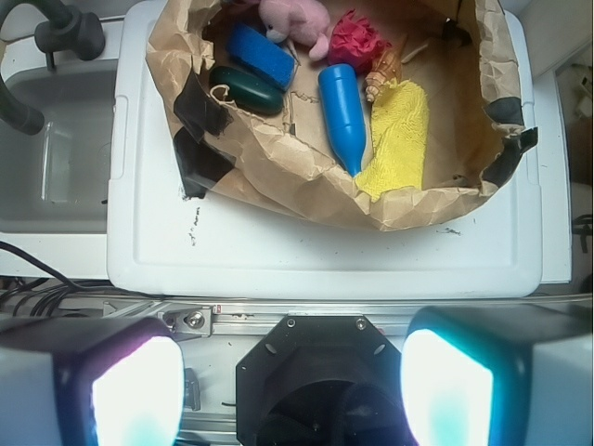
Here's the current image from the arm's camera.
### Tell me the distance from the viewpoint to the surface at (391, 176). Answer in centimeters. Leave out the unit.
24.7

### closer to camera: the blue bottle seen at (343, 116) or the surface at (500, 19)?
surface at (500, 19)

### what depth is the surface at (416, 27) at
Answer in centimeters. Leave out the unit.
25.2

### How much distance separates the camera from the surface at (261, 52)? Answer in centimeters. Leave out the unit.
25.9

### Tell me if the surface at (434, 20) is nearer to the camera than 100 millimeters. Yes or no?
no

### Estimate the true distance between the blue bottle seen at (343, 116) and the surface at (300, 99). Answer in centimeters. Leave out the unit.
5.0

